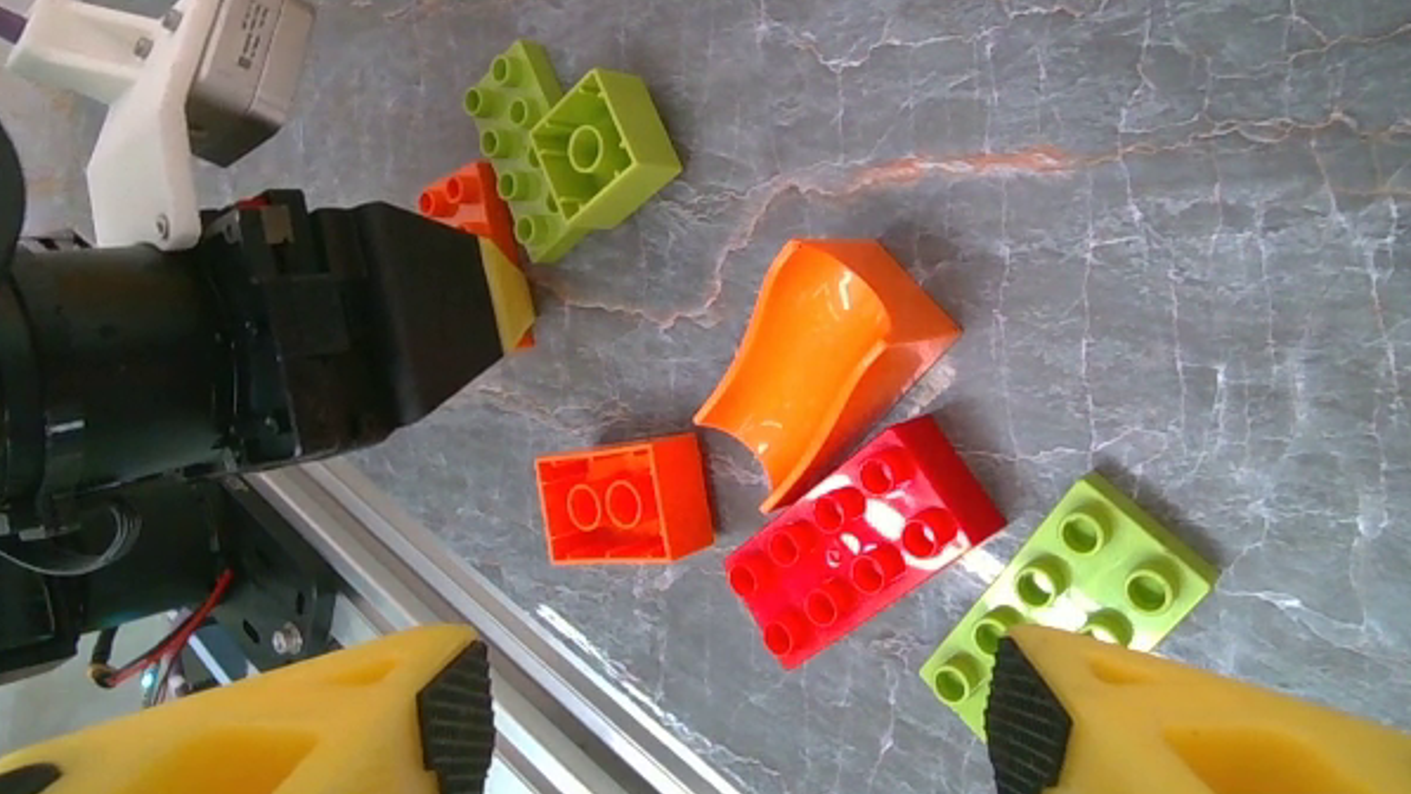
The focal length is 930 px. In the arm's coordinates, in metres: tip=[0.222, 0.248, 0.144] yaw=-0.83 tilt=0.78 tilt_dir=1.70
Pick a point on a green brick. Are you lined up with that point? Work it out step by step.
Green brick: at (1100, 570)
Where the gripper would land if lowered vertically: (1116, 471)
Error right in the image ≈ -0.001 m
Error up in the image ≈ -0.019 m
Image right, in the arm's axes = (cos(yaw), sin(yaw)) = (cos(-0.83), sin(-0.83)) = (0.675, -0.738)
Image up, in the arm's axes = (-sin(yaw), cos(yaw)) = (0.738, 0.675)
Move = error right × image right + error up × image up = -0.001 × (0.675, -0.738) + (-0.019) × (0.738, 0.675) = (-0.015, -0.012) m
Goal = tip + move = (0.222, 0.248) + (-0.015, -0.012) = (0.207, 0.236) m
Distance to move = √((-0.015)² + (-0.012)²) = 0.019 m
Lined up (within 0.02 m)? 0.019 < 0.02, so yes
